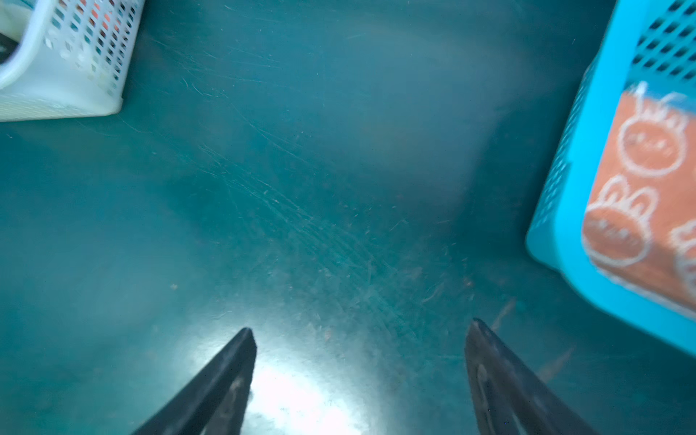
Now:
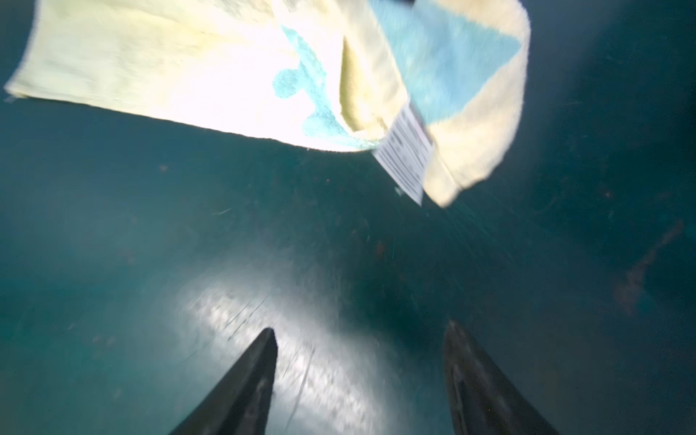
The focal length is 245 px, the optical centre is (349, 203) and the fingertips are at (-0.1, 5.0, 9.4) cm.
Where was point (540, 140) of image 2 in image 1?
[426, 248]
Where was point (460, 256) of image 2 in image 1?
[380, 334]
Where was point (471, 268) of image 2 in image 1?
[387, 343]
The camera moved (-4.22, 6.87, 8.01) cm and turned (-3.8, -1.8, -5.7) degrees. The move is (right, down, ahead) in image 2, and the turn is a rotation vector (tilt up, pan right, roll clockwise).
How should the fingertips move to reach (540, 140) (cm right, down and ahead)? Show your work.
In image 1: (426, 248)
Lens distortion: small
Without the rotation = (426, 248) rotated by (3.8, 1.8, 5.7) degrees = (430, 240)
Parallax in x = 430 - 540 = -110 px
Pixels from centre = 430 - 349 = 81 px
Depth = (focal length × move right - pixels from centre × move ahead) / parallax = (245 × (-4.22) - 81 × 8.01) / (-110) = (-1033.9 - 648.81) / (-110) = -1682.71 / (-110) = 15.3 cm
Right of the camera ≈ 12.0 cm
Down from the camera ≈ -3.7 cm
From the fingertips = (right, down, depth) - fingertips = (12.0, -3.7, 15.3) - (-0.1, 5.0, 9.4) = (12.1, -8.7, 5.9) cm
Would closing now pinch that exact spot? no
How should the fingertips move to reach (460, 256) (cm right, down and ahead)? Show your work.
In image 1: (380, 334)
Lens distortion: small
Without the rotation = (380, 334) rotated by (3.8, 1.8, 5.7) degrees = (375, 317)
Parallax in x = 375 - 460 = -85 px
Pixels from centre = 375 - 349 = 26 px
Depth = (focal length × move right - pixels from centre × move ahead) / parallax = (245 × (-4.22) - 26 × 8.01) / (-85) = (-1033.9 - 208.26) / (-85) = -1242.16 / (-85) = 14.6 cm
Right of the camera ≈ 6.6 cm
Down from the camera ≈ 2.9 cm
From the fingertips = (right, down, depth) - fingertips = (6.6, 2.9, 14.6) - (-0.1, 5.0, 9.4) = (6.7, -2.1, 5.2) cm
Would closing now pinch that exact spot? no
